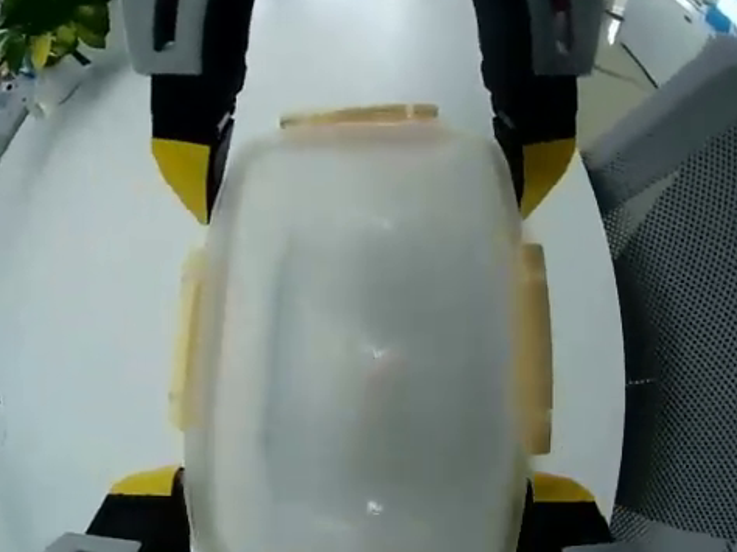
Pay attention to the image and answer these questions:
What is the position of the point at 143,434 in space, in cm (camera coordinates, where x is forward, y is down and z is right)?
(16.2, 10.0, -15.0)

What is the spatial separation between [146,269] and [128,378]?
80mm

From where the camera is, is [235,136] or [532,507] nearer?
[532,507]

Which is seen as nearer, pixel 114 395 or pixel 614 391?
pixel 614 391

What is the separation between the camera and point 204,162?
8.6 centimetres

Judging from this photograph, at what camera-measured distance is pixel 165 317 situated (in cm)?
18.7

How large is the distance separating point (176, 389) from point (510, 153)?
0.211 metres

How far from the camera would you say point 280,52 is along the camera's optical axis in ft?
0.899

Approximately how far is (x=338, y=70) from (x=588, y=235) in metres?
0.233

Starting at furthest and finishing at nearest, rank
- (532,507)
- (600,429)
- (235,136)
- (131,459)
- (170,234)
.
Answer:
(235,136), (170,234), (131,459), (600,429), (532,507)

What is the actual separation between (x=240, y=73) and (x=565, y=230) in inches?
7.29

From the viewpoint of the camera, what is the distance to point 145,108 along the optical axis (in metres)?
0.289

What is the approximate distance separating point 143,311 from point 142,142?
19.6cm

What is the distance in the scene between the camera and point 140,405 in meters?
0.169

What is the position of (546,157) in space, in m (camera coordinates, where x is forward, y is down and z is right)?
(0.090, -0.039, 0.056)

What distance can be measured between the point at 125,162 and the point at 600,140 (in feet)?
1.381

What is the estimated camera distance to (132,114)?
0.958 ft

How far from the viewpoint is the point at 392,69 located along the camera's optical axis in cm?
23.9

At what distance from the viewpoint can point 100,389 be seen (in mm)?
177

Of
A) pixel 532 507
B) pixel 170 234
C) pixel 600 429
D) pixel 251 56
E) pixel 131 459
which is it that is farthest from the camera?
pixel 251 56

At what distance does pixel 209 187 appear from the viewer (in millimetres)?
96

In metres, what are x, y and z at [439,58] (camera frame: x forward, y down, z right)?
(0.241, -0.195, 0.063)
